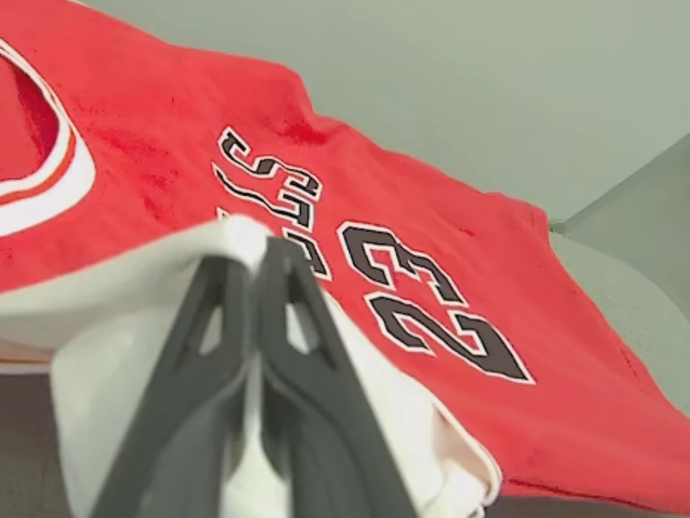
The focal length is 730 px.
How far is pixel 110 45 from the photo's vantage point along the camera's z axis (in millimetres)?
299

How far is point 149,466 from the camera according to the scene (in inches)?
2.63

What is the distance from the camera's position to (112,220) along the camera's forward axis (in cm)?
24.0

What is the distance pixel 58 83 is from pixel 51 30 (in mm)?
32

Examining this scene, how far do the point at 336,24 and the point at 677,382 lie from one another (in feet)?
1.287

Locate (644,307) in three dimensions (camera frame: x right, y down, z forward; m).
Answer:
(0.232, 0.037, 0.612)

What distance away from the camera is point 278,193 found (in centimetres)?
34.0

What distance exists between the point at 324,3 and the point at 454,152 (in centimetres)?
25.4

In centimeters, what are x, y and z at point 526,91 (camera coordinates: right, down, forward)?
(18.2, -17.2, 76.6)

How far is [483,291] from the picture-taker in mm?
400

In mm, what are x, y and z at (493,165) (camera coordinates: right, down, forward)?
(163, -106, 844)

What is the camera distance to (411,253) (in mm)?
385

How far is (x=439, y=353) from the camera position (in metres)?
0.325

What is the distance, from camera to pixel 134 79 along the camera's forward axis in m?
0.297

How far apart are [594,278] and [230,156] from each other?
13.70 inches

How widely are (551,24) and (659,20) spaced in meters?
0.109

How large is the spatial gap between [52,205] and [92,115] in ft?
0.193

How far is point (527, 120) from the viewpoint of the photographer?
0.798 meters
